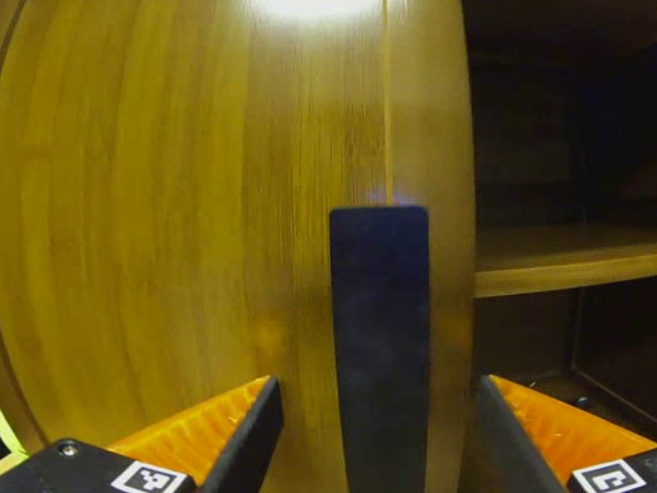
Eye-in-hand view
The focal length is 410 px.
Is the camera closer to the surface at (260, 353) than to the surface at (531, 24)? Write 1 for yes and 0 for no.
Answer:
1
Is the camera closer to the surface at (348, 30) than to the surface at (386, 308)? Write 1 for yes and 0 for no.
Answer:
0
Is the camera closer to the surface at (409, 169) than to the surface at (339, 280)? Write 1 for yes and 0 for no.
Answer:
0
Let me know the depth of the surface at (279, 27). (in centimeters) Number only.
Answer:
13.8
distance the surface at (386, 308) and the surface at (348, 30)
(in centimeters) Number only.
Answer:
11.8
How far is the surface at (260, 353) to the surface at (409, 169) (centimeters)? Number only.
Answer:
9.9
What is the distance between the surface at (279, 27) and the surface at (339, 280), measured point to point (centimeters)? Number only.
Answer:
11.4
